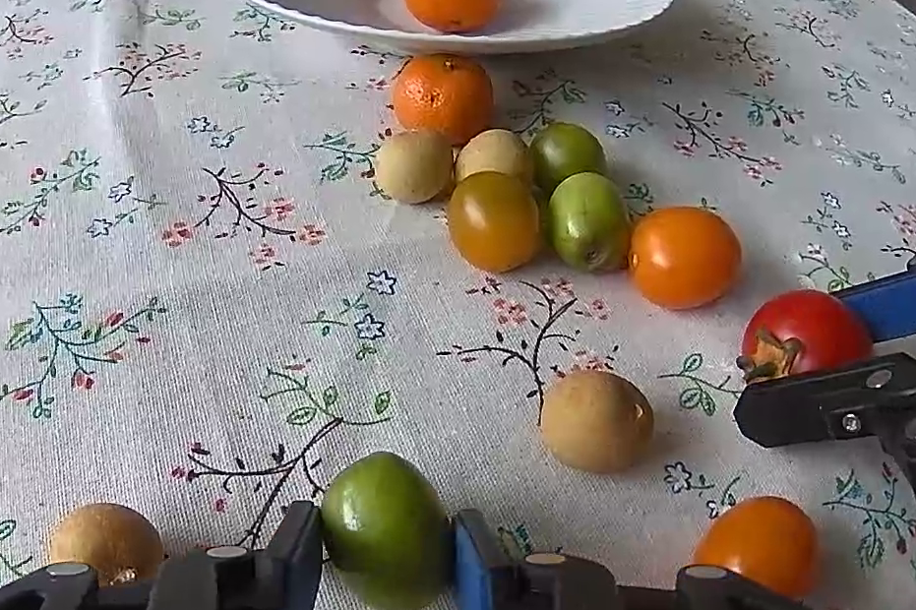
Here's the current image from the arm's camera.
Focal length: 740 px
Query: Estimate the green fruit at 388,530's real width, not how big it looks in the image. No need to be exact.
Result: 1 in
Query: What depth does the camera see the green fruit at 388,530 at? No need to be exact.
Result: 6 in
